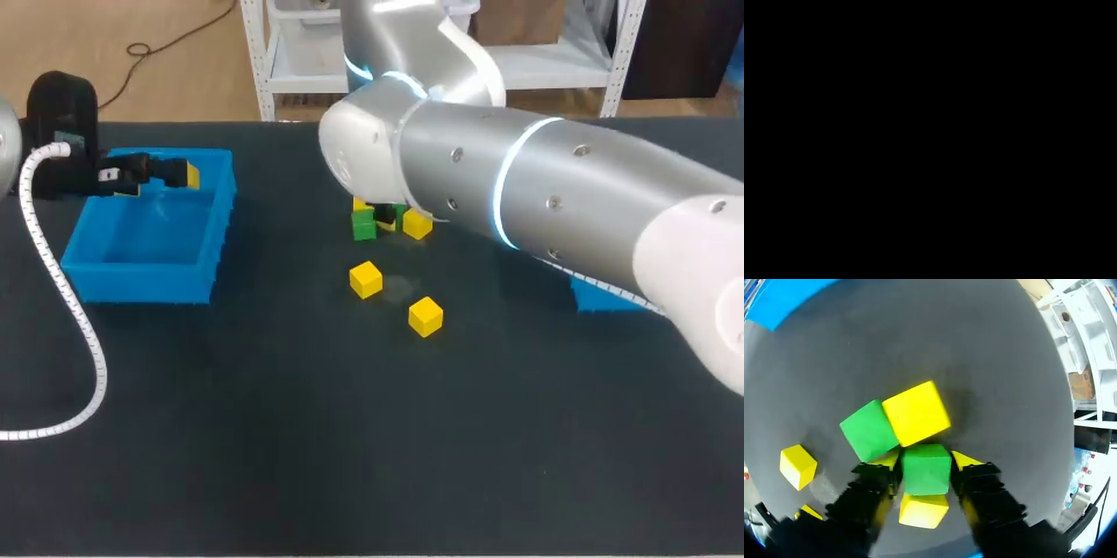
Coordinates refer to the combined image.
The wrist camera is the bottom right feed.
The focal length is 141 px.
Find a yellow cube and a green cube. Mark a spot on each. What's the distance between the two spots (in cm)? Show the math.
Yellow cube: at (917, 413), depth ≈ 7.8 cm
Green cube: at (926, 470), depth ≈ 8.2 cm
Gap in the image plane ≈ 3.8 cm
Depth gap = 8.2 - 7.8 = 0.4 cm
Distance = sqrt(gap in the image plane^2 + depth gap^2) = sqrt(3.8^2 + 0.4^2) = 3.8 cm
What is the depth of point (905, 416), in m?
0.078
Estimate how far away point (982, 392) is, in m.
0.111
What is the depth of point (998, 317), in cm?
11.3
